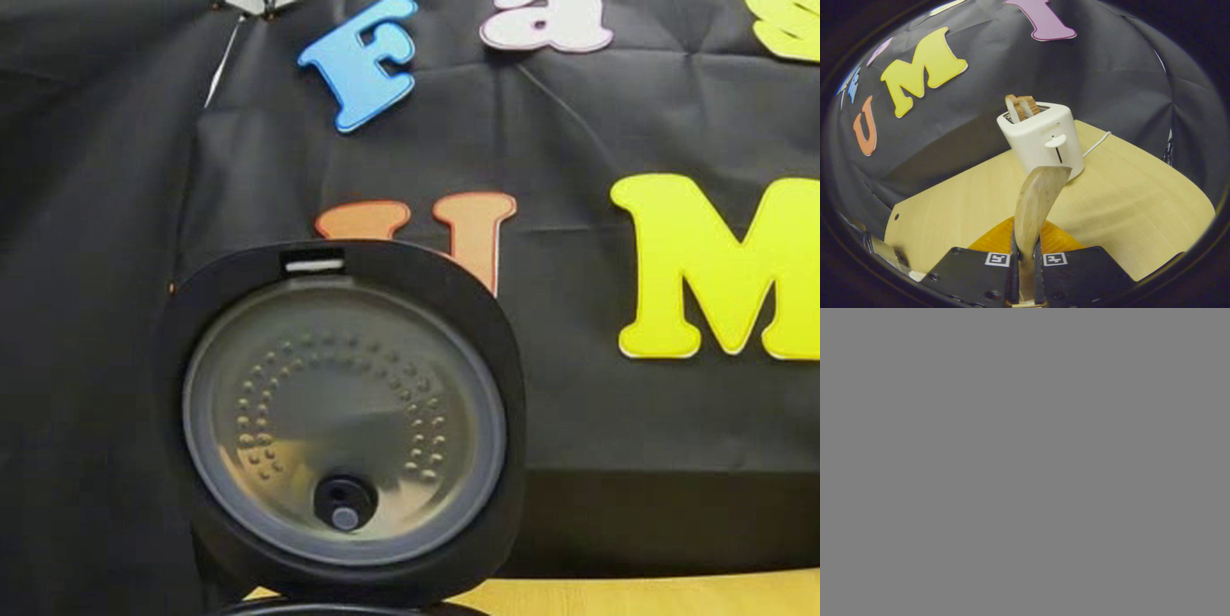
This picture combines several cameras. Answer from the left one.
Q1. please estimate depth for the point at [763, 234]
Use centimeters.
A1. 63.4cm

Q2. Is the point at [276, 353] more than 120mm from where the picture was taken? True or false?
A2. True

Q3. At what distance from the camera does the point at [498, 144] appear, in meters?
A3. 0.814m

